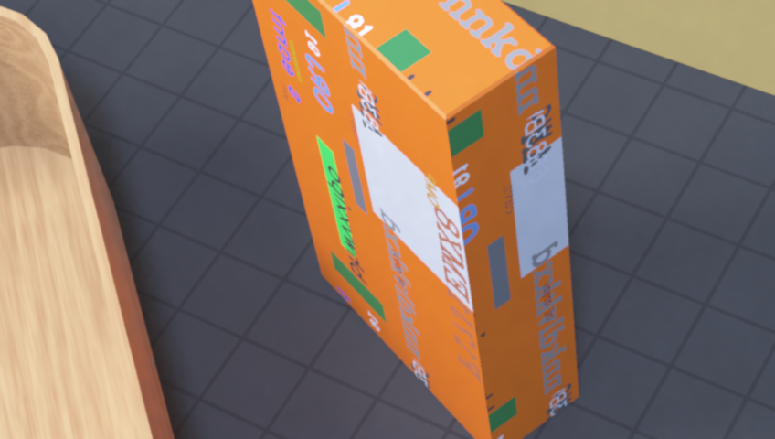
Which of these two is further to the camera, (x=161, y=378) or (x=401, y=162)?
(x=161, y=378)

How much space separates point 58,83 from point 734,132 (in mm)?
236

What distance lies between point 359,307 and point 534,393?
7.5 cm

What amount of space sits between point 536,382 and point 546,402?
0.015 m

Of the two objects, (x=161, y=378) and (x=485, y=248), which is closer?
(x=485, y=248)

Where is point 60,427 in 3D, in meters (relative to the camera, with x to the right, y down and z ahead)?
(-0.108, 0.069, 0.626)

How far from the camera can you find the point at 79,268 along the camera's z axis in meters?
0.664

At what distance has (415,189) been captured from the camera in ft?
1.693

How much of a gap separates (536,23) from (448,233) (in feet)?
0.705

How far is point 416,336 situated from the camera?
59.8 cm

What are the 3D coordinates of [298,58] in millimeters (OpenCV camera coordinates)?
(-25, -46, 537)

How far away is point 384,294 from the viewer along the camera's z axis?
0.601m

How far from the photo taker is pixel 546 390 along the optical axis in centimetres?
59.6

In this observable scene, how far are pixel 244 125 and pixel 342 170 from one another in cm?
14.2

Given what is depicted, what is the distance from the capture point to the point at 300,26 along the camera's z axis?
0.519 meters

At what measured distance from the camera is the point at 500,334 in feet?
1.815

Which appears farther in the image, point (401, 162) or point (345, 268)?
point (345, 268)

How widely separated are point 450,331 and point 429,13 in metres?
0.116

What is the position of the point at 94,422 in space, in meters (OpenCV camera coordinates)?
(-0.097, 0.067, 0.626)

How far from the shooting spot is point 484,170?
492mm

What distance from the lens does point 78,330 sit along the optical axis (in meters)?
0.648
